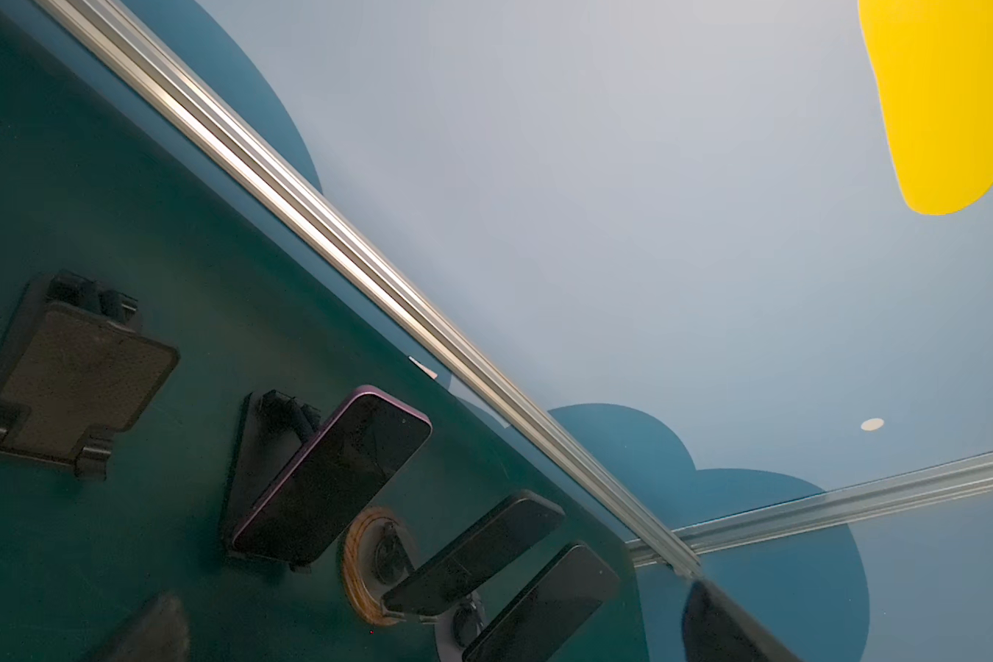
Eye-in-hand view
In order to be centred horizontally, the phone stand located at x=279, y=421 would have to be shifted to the right.
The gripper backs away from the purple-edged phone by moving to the right.
